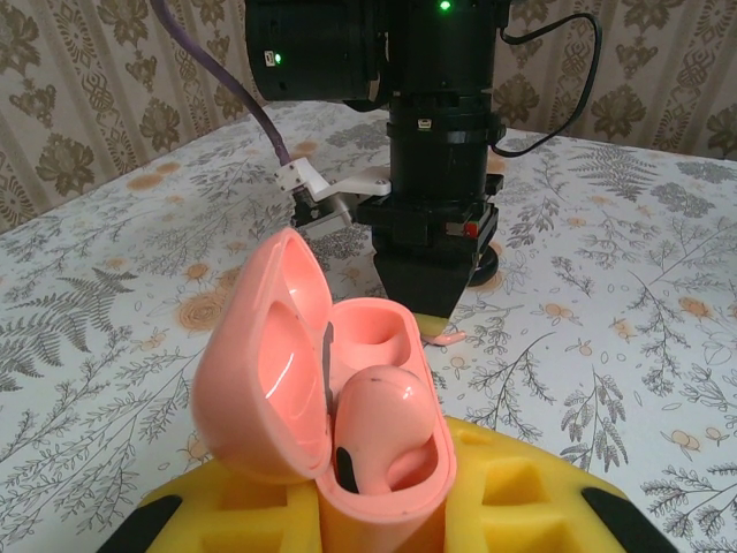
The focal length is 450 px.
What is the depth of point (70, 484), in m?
0.242
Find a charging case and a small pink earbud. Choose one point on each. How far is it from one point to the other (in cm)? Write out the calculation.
Charging case: pixel (261, 392), depth: about 5.2 cm
Small pink earbud: pixel (387, 409), depth: about 6.2 cm
Gap across the image: about 1.6 cm
Depth gap = 6.2 - 5.2 = 1.0 cm
Total distance = sqrt(gap across the image^2 + depth gap^2) = sqrt(1.6^2 + 1.0^2) = 1.9 cm
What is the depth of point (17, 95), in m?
0.462
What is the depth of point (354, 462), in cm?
6.3
